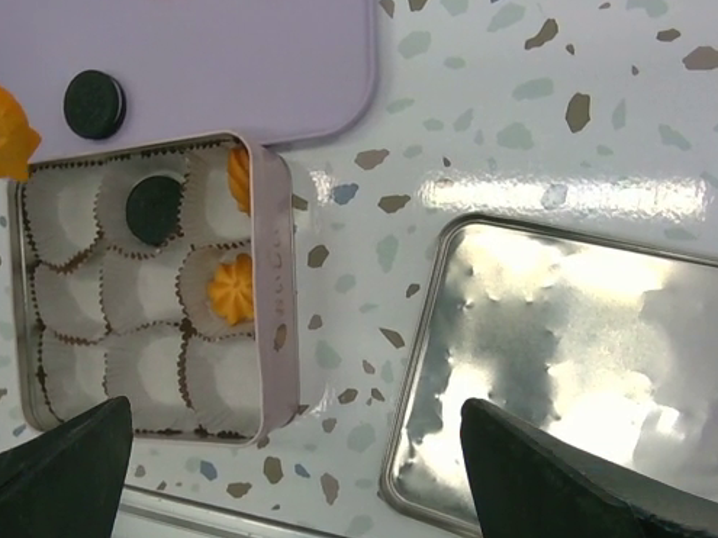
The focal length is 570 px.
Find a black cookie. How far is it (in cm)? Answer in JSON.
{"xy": [155, 205], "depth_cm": 37.9}
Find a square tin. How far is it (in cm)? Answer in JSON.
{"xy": [277, 277], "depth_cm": 34.3}
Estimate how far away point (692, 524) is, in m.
0.067
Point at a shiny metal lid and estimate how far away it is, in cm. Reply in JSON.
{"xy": [564, 380], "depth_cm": 31.9}
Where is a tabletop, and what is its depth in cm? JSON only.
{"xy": [347, 364], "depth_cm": 36.2}
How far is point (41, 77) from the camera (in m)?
0.421
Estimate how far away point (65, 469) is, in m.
0.107
